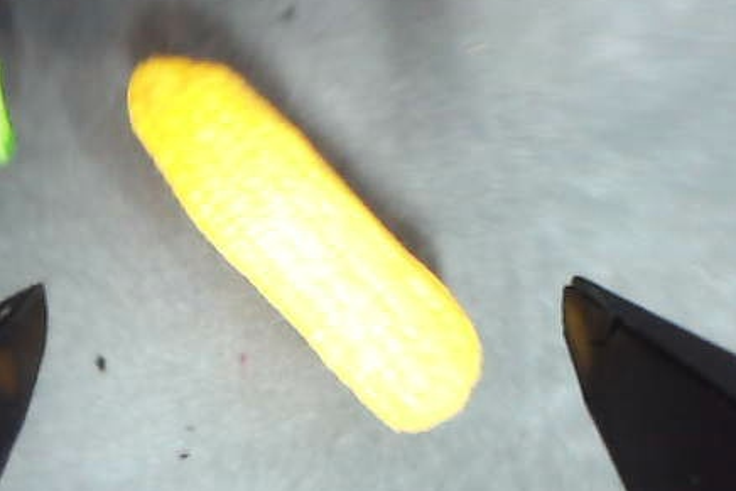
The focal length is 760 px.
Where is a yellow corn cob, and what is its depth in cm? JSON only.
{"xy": [384, 323], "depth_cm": 20.9}
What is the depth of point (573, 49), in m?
0.276
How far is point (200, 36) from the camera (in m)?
0.242
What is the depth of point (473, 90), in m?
0.266
